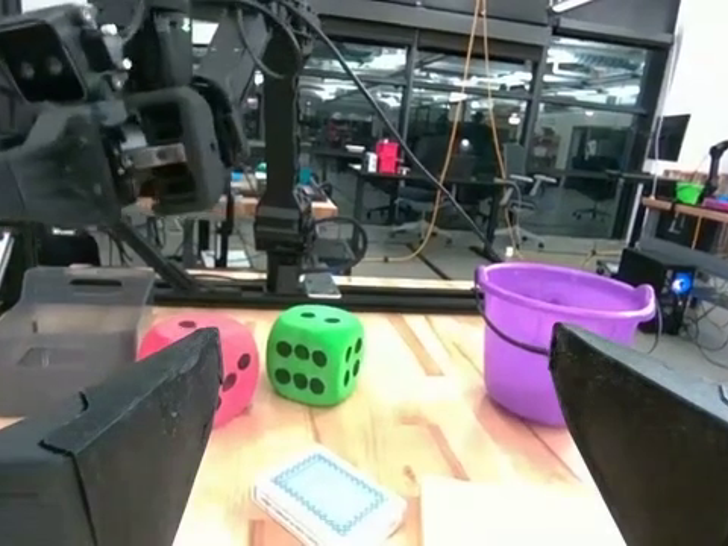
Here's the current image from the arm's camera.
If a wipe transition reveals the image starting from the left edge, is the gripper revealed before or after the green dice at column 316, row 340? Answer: after
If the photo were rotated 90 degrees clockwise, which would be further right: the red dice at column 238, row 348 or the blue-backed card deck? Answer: the red dice
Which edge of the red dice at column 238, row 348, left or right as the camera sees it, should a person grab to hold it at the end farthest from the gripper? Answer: left
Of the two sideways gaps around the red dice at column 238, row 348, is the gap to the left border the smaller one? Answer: yes
